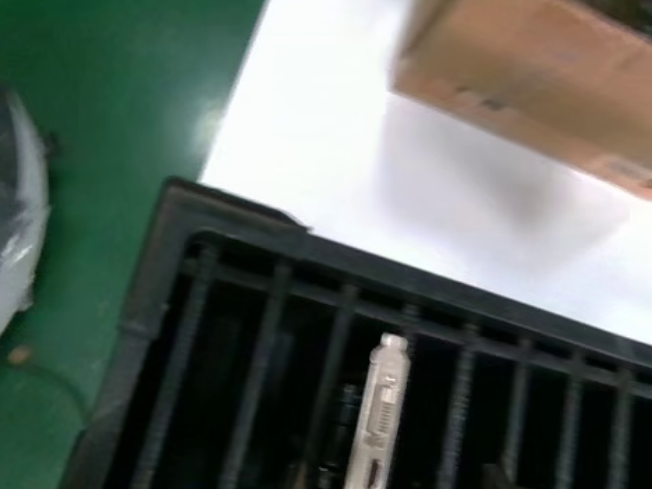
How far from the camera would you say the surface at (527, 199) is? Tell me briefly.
The depth of the surface at (527, 199) is 514 millimeters.

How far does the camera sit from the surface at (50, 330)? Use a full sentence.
The surface at (50, 330) appears at a camera distance of 1038 millimeters.

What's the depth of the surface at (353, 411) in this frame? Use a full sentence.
The range from the camera to the surface at (353, 411) is 288 millimeters.

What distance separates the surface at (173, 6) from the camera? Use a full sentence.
Relative to the camera, the surface at (173, 6) sits at a depth of 1277 millimeters.

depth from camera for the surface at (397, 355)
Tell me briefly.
The scene depth at the surface at (397, 355) is 281 millimeters.

